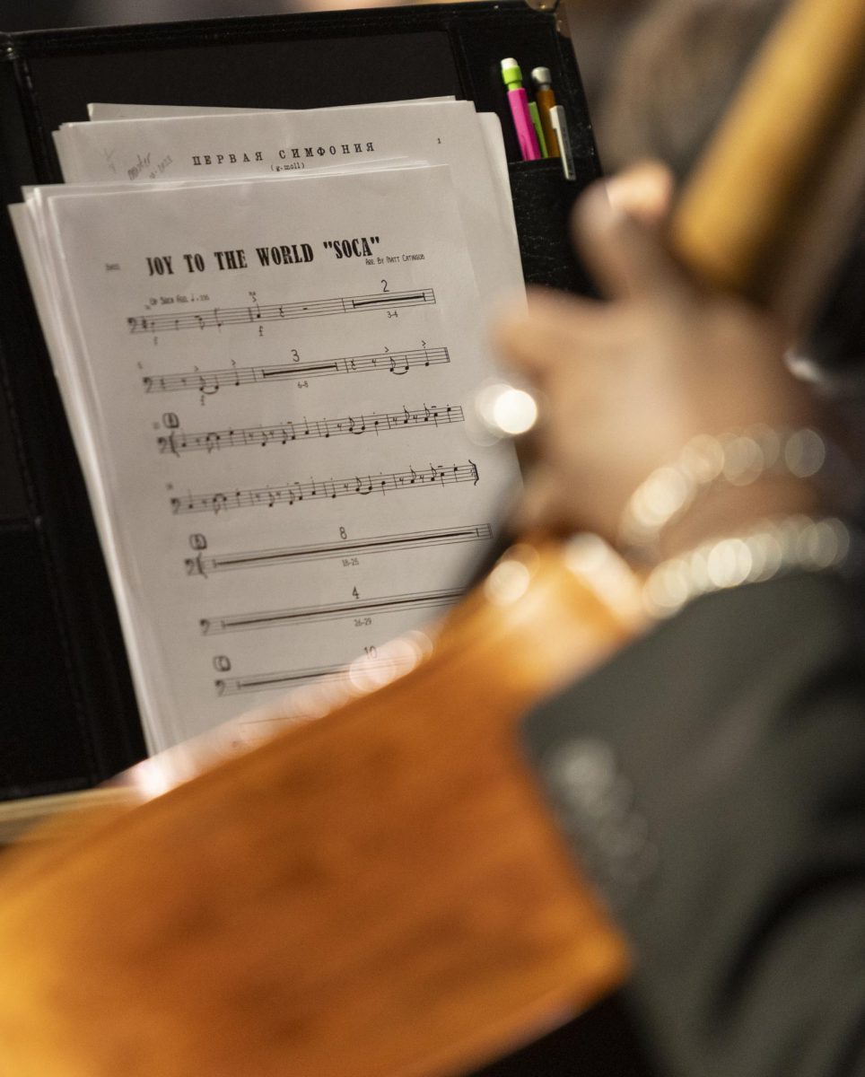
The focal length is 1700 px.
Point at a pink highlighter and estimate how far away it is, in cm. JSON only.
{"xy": [520, 109], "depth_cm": 86.8}
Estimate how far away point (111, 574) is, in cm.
77.5
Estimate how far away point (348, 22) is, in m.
0.87
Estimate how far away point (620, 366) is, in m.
0.55
